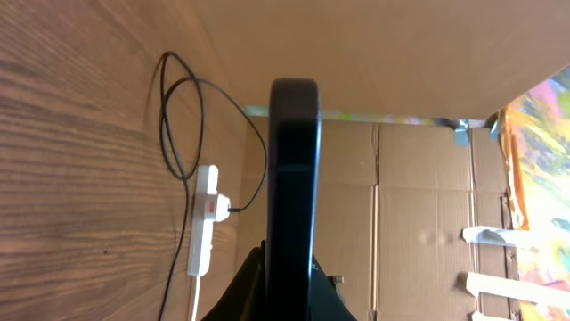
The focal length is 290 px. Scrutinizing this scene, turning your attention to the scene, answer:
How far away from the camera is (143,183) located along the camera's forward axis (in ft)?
1.207

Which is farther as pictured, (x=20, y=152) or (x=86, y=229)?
(x=86, y=229)

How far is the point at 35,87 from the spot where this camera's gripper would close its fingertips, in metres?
0.236

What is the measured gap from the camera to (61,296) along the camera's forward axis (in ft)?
0.808

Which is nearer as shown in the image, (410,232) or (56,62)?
(56,62)

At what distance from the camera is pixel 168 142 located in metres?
0.429

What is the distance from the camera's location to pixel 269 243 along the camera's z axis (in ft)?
0.211

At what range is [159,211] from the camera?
41.2cm

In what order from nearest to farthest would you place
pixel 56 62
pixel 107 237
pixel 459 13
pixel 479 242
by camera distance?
1. pixel 56 62
2. pixel 107 237
3. pixel 459 13
4. pixel 479 242

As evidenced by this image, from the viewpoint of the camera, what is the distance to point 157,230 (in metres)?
0.406

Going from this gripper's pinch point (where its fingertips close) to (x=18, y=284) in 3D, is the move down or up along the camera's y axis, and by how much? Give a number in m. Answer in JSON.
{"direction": "down", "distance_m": 0.056}

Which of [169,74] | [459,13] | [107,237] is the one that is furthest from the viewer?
[459,13]

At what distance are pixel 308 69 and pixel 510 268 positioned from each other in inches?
33.82

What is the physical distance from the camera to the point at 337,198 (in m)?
0.941

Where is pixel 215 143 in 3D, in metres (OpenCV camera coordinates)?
(-0.158, -0.040, 0.648)

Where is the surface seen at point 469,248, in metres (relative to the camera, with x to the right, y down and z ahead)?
(0.573, 0.272, 0.893)

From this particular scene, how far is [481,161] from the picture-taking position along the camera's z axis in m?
0.936

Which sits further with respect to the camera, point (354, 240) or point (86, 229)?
point (354, 240)

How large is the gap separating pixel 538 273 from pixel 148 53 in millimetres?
1168

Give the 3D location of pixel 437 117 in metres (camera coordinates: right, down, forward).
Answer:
(0.489, -0.141, 0.926)

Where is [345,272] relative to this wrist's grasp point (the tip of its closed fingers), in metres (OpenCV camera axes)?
(0.186, 0.313, 0.805)

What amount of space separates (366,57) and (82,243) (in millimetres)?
598

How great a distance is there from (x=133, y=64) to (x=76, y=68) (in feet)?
0.290

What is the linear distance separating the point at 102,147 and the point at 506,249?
1.091 m

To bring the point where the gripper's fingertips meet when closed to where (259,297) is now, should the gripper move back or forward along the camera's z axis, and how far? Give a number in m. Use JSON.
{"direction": "back", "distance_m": 0.024}

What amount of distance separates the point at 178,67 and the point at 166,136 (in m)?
0.112

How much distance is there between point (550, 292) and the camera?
85.7cm
